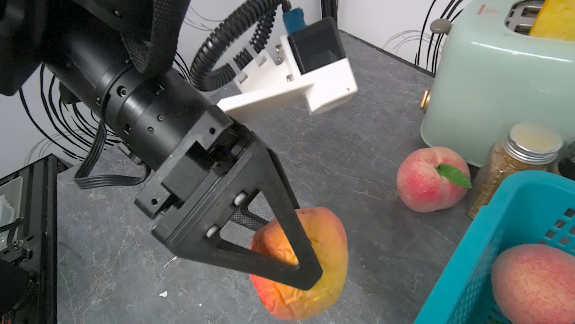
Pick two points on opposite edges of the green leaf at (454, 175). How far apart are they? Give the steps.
Physical span ≈ 3.9 cm
Edge pixels: (440, 165), (470, 187)
Span in the image = sqrt((470 - 440)^2 + (187 - 165)^2) = 37 px
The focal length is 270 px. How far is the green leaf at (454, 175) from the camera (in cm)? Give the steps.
Distance = focal length * physical span / span in the image = 270 * 3.9 / 37 = 28.5 cm
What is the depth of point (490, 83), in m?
0.292
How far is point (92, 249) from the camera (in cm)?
41.2
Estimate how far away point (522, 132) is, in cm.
26.0
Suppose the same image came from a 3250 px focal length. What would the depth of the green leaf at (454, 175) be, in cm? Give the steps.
Distance = focal length * physical span / span in the image = 3250 * 3.9 / 37 = 342.6 cm
